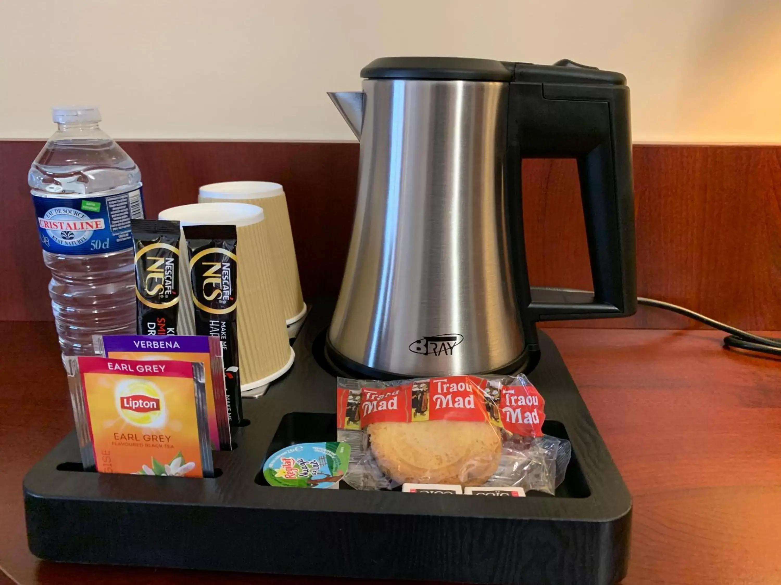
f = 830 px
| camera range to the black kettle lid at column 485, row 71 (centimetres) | 41.0 |
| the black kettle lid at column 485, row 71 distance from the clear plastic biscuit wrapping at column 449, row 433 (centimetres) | 18.0 |
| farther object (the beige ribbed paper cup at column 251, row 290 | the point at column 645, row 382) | point at column 645, row 382 |
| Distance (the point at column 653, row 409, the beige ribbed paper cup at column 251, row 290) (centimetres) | 24.1 |
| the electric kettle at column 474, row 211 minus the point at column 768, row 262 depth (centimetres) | -14.8 |
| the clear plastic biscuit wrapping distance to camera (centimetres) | 40.7 |
